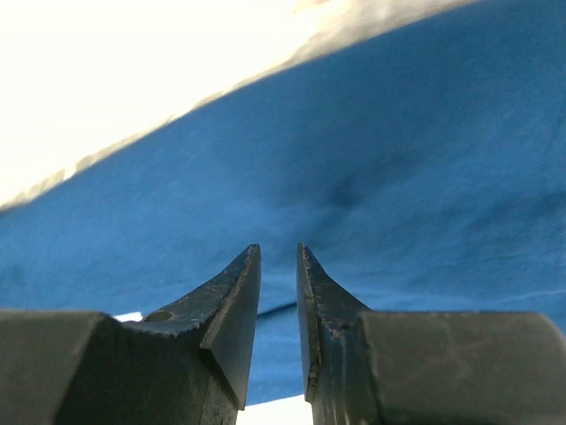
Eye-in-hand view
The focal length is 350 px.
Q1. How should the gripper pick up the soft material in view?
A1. Pinch an edge and lift gently.

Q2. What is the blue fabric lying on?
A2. The blue fabric is lying on a pale, brightly lit surface.

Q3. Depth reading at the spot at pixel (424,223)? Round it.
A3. 18 cm

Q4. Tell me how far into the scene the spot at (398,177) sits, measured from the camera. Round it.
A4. 16 cm

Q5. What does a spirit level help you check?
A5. Whether a surface is level

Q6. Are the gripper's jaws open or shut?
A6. Open

